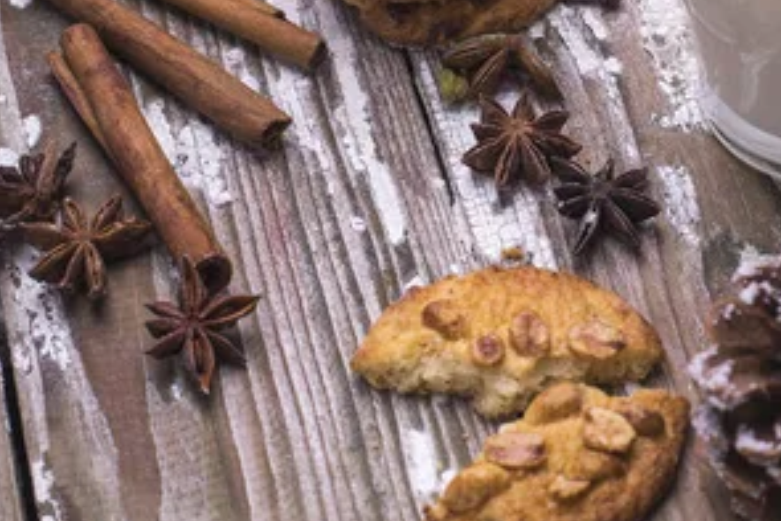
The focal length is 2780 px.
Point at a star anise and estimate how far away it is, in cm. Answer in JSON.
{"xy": [199, 326], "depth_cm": 57.1}
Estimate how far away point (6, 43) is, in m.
0.640
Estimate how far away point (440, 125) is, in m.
0.620
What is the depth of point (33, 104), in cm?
62.7
